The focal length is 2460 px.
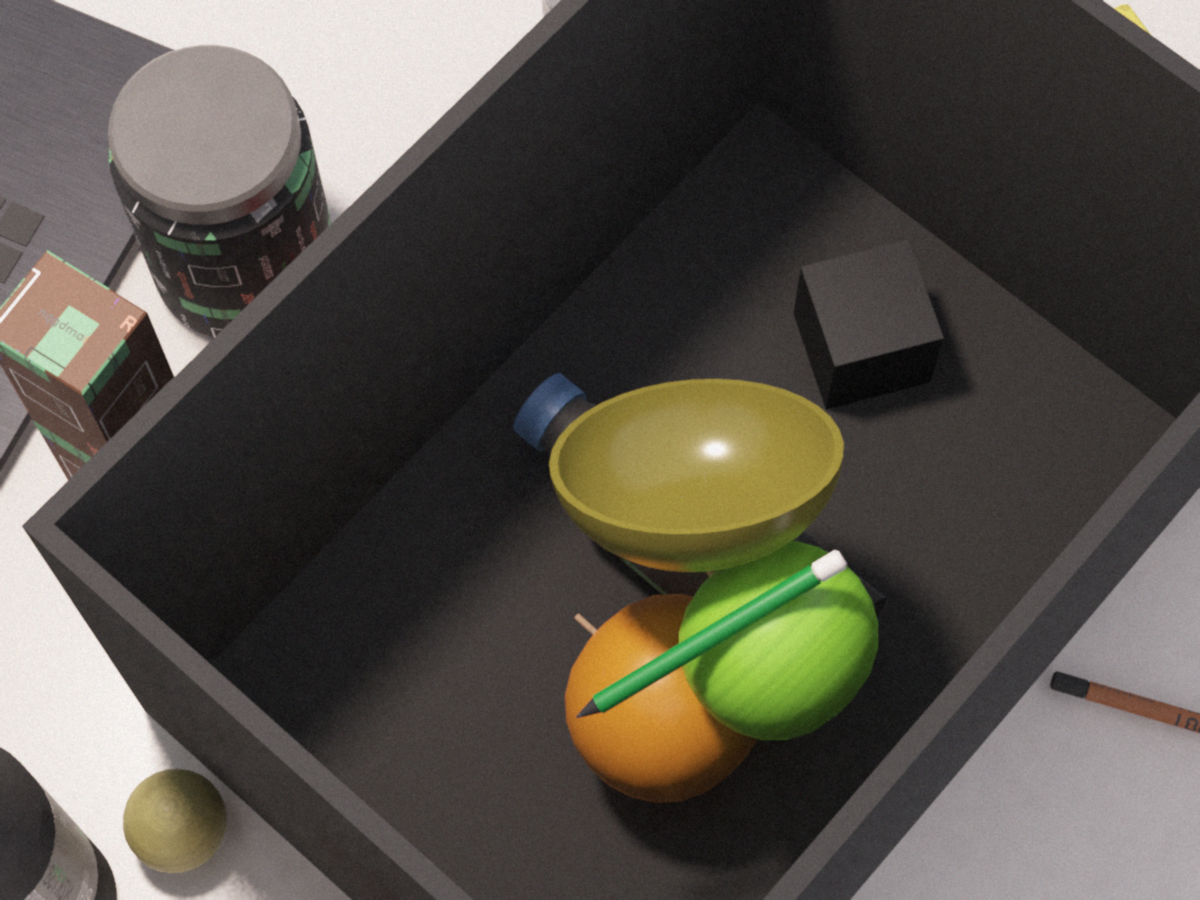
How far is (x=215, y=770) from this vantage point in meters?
0.956

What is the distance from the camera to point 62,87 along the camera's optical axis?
1.076m

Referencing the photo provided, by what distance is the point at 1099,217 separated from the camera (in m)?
0.947

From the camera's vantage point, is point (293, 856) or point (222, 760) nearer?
point (222, 760)

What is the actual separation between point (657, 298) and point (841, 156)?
10.3 centimetres

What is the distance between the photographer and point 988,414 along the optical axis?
3.371 feet

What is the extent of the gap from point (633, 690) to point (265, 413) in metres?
0.161

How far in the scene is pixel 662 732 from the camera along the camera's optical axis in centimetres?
89.5

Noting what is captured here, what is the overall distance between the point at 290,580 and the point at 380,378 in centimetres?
11.5

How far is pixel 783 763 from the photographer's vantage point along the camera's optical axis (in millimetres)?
974

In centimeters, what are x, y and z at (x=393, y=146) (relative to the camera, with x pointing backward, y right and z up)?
(-107.8, -9.0, 13.3)

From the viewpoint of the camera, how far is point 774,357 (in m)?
1.037

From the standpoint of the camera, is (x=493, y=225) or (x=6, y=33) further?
(x=6, y=33)

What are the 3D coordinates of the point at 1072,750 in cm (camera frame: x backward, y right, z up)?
(-97.8, 18.8, -11.9)

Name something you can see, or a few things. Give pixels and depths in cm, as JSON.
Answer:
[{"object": "pen", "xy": [715, 634], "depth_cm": 83.6}, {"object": "bowl", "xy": [697, 472], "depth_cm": 90.2}]

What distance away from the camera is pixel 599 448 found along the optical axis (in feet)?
2.933

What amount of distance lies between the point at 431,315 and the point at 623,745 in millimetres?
177
